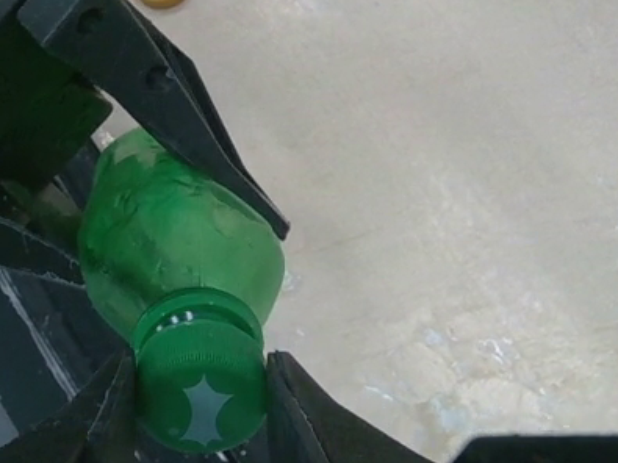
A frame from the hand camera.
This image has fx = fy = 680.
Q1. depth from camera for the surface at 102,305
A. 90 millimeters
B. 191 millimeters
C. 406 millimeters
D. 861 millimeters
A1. B

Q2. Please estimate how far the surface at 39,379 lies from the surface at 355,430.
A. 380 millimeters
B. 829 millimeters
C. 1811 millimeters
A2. A

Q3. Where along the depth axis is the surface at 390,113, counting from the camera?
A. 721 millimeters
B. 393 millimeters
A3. B

